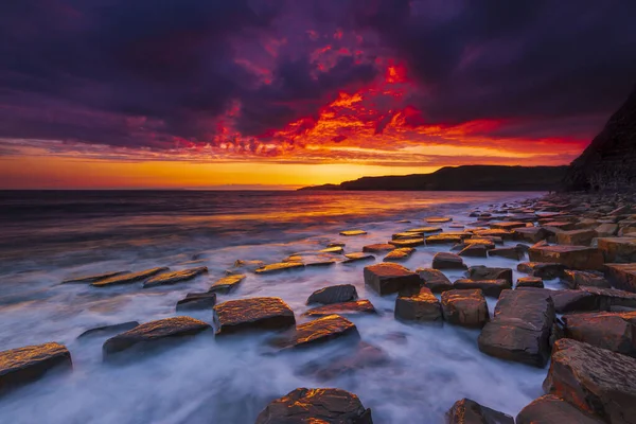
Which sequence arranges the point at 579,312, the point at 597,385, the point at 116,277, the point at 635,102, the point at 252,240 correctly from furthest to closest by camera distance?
the point at 635,102 > the point at 252,240 > the point at 116,277 > the point at 579,312 > the point at 597,385

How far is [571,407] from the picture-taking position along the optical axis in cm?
104

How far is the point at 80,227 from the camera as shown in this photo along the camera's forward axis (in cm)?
1157

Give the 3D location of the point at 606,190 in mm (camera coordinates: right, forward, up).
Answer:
(15074, 15414, 1134)

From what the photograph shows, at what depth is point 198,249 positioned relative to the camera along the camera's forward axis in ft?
20.2

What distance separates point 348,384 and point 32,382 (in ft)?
5.16

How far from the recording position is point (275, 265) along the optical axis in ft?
12.2

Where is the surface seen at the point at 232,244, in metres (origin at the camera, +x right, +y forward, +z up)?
(-1.95, 6.76, -0.74)

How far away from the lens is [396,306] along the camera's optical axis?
2115mm

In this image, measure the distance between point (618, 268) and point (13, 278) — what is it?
6.94m

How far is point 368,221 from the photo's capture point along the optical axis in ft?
37.1

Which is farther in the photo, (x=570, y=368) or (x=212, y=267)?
(x=212, y=267)

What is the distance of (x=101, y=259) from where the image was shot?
5.49 metres

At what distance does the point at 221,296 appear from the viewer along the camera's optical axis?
9.09 ft

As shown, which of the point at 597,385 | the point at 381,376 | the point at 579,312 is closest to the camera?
the point at 597,385

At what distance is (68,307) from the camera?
9.00 ft

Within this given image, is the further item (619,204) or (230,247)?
(619,204)

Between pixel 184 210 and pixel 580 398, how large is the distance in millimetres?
21426

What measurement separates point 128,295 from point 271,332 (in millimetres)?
1917

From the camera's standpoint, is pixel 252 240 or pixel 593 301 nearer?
pixel 593 301

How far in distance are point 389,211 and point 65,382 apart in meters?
14.7

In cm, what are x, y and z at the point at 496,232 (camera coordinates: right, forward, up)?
(296, 489, -34)

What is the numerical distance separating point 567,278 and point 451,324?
1.40 meters
